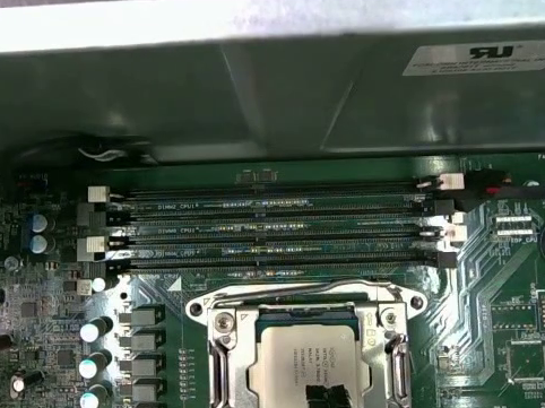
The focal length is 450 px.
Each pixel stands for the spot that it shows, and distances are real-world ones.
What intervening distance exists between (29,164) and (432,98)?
0.516 feet

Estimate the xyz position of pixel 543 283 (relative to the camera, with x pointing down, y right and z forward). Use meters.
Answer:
(0.034, 0.115, 0.191)

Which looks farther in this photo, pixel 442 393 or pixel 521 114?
pixel 442 393

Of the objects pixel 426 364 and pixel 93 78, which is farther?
pixel 426 364

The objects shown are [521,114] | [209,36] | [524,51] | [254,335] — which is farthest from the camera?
[254,335]

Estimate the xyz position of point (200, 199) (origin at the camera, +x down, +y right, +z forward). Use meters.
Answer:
(-0.002, -0.032, 0.197)

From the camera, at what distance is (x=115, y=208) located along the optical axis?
0.636ft

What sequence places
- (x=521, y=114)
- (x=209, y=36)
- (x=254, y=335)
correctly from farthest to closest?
(x=254, y=335)
(x=521, y=114)
(x=209, y=36)

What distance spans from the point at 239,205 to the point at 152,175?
0.135 ft

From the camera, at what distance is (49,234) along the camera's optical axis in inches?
7.72

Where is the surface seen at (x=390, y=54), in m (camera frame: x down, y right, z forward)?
(-0.029, 0.023, 0.087)

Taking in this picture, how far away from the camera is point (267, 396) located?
0.605ft

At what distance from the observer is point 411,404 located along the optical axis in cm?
18.4

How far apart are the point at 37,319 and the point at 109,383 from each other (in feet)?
0.140

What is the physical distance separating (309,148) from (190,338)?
0.096 meters

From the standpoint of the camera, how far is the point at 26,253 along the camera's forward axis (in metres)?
0.198

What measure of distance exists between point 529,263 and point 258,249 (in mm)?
116

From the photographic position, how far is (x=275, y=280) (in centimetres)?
19.3

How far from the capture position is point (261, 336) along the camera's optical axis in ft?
0.615

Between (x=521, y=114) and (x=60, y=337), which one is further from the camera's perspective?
(x=60, y=337)

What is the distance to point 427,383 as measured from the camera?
0.622ft

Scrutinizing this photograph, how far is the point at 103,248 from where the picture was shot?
0.585ft

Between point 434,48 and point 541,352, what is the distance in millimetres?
163
